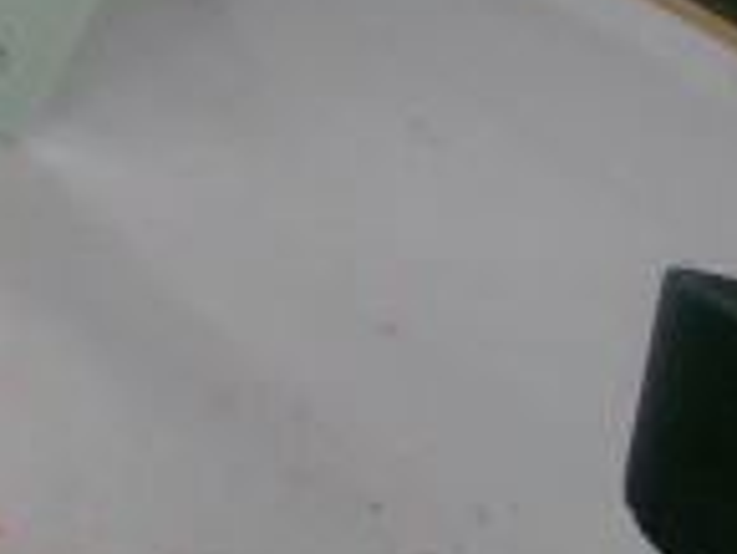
Next: the point at <271, 251> or the point at <581, 2>, which is closer to the camera?
a. the point at <271, 251> b. the point at <581, 2>
Answer: a
Please identify which of the point at <673, 175> and the point at <393, 429> is nearest the camera.
a. the point at <673, 175> b. the point at <393, 429>
Answer: b
If I drew a straight line from the point at <673, 175> to the point at <7, 134>, how long would it be?
a. 20.3 centimetres b. 39.2 centimetres
Answer: a
What's the range from the camera to the point at <7, 134>?
a. 10.9 centimetres b. 5.6 centimetres c. 2.9 centimetres d. 21.2 centimetres
Answer: d
Report the depth value at the point at <282, 327>.
a. 21.1 centimetres b. 32.8 centimetres c. 50.9 centimetres d. 79.2 centimetres
Answer: a
